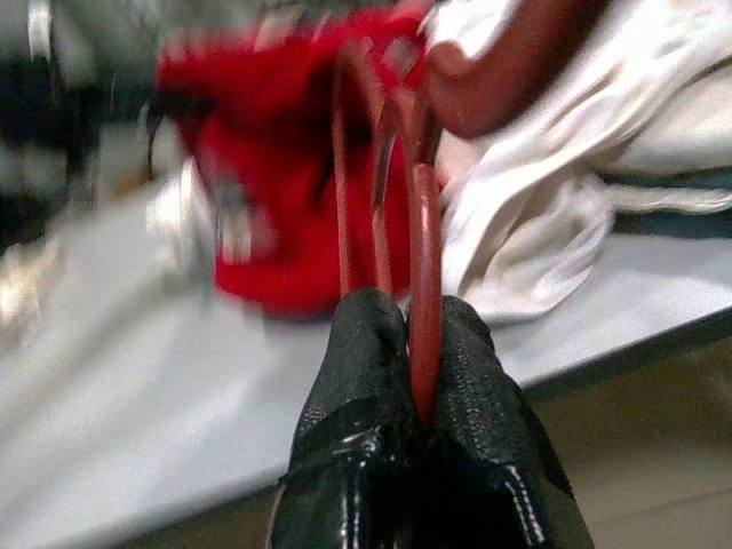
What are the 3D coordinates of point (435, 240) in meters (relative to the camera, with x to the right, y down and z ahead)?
(0.010, -0.004, 0.067)

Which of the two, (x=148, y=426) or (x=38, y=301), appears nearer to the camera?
(x=148, y=426)

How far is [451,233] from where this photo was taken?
203 millimetres

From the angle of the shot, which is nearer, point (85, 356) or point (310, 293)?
point (310, 293)

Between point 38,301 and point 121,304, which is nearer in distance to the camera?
point 121,304

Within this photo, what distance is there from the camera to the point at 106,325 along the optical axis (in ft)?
1.366

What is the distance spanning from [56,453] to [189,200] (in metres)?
0.199

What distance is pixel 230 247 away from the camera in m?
0.288

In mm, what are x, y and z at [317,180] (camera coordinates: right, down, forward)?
(-30, -53, 270)

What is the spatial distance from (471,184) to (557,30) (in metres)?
0.167

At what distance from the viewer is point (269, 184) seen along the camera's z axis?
0.889ft

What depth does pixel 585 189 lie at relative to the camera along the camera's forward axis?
0.704ft

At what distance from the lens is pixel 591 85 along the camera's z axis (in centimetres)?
21.6

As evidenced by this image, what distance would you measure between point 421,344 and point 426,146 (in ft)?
0.100

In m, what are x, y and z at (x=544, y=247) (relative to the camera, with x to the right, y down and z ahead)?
(0.078, -0.011, 0.204)

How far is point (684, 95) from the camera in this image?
21.0 cm

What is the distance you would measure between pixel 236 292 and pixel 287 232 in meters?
0.050

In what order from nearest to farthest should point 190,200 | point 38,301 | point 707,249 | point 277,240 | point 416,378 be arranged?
point 416,378, point 707,249, point 277,240, point 190,200, point 38,301

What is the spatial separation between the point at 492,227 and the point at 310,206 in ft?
0.375

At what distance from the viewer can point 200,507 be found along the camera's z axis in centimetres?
20.6

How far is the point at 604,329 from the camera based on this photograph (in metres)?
0.192

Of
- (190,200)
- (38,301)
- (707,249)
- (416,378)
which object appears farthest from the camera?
(38,301)

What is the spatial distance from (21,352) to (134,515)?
0.352 metres
